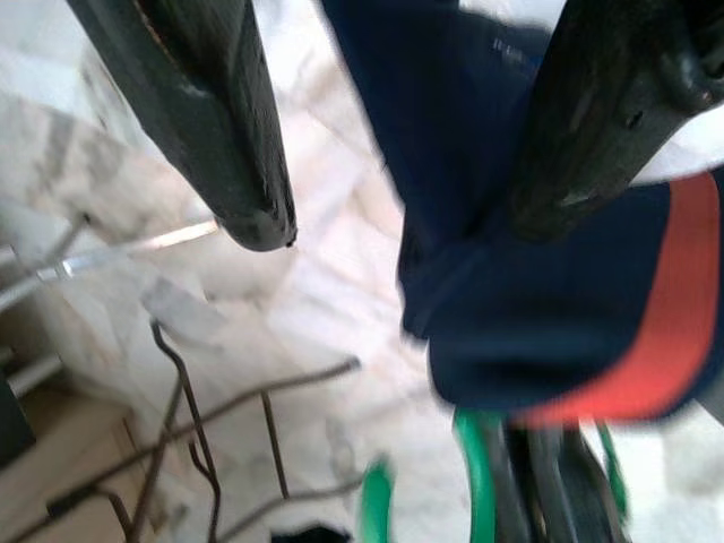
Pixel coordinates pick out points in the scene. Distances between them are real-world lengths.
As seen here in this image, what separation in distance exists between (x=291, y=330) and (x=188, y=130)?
1055mm

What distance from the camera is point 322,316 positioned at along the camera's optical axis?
41.34 inches

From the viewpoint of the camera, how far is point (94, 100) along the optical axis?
97.8 cm

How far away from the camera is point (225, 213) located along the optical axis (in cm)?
7.7

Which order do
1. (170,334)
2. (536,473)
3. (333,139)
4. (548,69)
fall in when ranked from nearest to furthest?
(548,69), (536,473), (333,139), (170,334)

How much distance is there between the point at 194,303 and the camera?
3.751 feet

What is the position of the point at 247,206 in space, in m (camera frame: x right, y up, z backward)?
(-0.019, 0.012, -0.075)

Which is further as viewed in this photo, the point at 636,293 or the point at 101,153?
the point at 101,153

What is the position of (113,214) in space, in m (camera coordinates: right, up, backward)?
(-0.609, 0.159, -1.100)

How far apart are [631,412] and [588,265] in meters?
0.035

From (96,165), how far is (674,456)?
1438 millimetres

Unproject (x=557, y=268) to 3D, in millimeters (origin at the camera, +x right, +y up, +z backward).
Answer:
(46, 2, -107)

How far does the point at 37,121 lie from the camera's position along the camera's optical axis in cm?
105.3

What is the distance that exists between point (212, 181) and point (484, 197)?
0.221 ft

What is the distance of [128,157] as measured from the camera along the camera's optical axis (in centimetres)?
101.4

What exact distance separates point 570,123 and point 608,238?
0.162 feet

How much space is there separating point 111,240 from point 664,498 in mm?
1441

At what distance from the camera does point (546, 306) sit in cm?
10.6

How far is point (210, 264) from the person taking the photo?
1070 mm

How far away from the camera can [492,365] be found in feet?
0.366

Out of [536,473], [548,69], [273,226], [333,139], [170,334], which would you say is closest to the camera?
[548,69]

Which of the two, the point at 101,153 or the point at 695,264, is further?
the point at 101,153

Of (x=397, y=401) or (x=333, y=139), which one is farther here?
(x=397, y=401)
